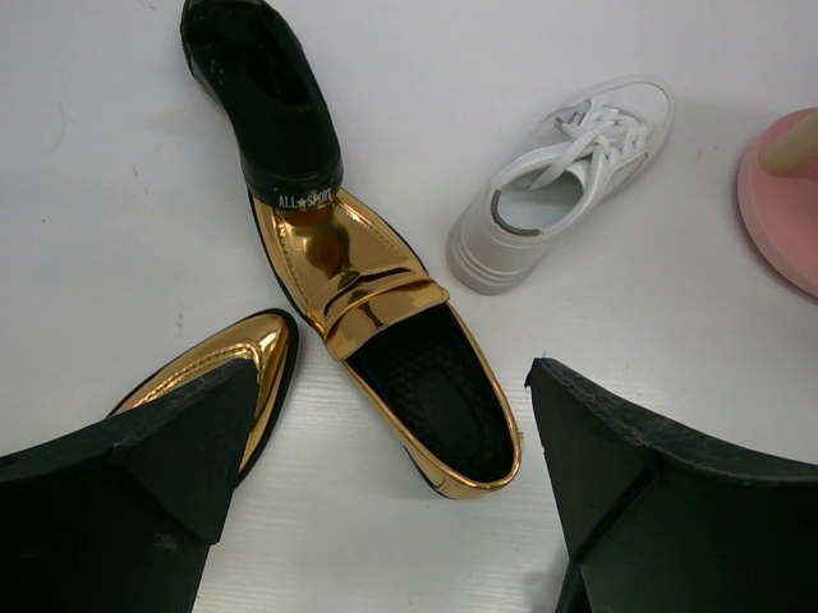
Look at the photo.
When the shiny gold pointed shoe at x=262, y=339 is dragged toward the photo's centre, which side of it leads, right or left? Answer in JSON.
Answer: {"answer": "right"}
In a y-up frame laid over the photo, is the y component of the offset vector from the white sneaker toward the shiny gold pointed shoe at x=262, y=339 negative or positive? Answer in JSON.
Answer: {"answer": "negative"}
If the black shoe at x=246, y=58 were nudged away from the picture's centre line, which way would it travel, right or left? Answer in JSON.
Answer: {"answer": "left"}
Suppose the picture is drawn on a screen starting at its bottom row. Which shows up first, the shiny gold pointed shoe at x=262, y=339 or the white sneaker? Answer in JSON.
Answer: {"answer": "the shiny gold pointed shoe"}
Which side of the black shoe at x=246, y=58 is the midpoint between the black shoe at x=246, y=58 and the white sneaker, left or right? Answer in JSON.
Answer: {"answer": "right"}
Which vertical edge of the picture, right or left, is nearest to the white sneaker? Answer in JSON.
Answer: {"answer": "right"}
